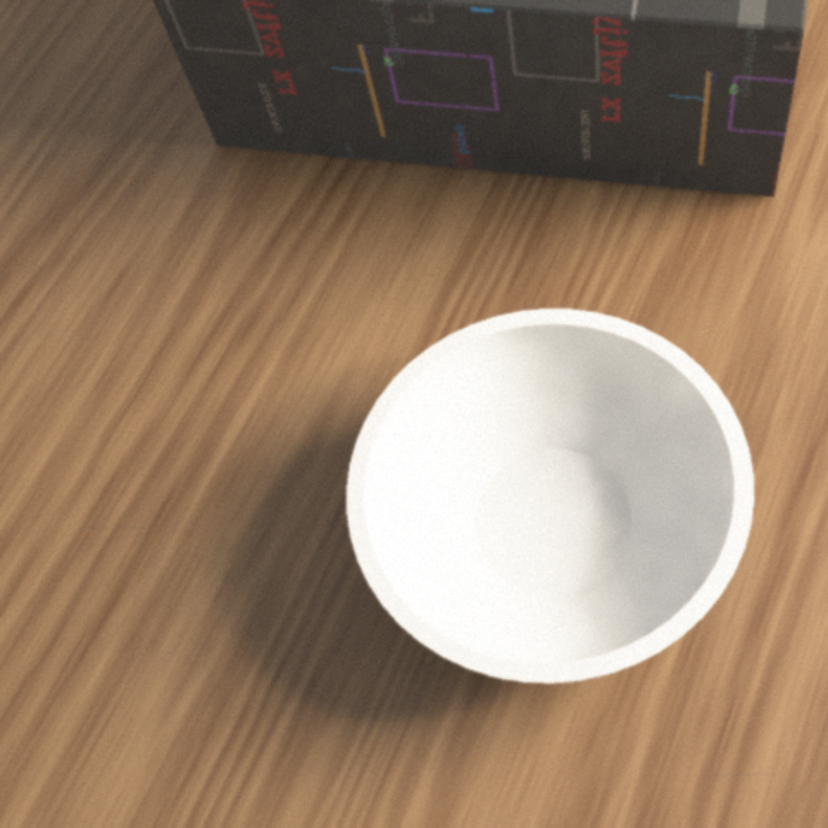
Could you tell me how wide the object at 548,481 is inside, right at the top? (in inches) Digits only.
4

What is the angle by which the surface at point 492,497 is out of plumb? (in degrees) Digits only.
90

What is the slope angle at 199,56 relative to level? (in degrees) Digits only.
90

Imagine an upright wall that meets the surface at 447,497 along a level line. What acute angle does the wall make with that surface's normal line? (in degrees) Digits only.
32

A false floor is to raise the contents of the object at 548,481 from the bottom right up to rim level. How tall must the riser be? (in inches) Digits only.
1

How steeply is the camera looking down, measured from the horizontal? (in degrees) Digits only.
61

